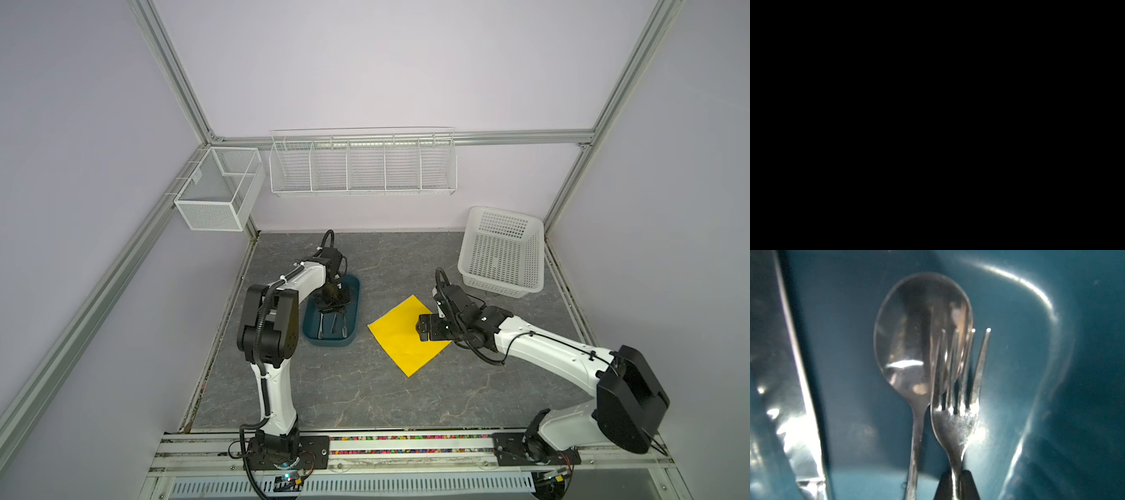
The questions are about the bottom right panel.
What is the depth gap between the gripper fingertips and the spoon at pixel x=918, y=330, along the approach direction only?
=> 0.5 cm.
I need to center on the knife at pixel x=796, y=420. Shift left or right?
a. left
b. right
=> a
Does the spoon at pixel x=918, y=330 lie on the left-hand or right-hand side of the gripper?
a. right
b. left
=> b
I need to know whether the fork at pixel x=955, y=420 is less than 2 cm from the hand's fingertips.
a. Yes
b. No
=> b
